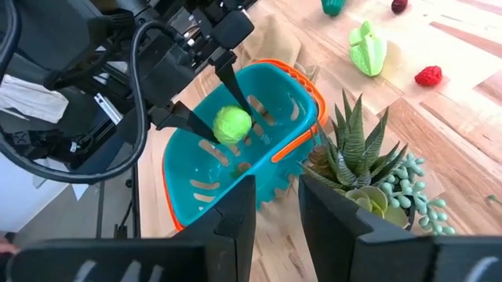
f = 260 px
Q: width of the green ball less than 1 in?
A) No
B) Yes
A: A
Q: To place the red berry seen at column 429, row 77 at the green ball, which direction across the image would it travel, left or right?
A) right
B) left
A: B
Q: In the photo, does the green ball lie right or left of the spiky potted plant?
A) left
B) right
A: A
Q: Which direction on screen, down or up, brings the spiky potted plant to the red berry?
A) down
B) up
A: B
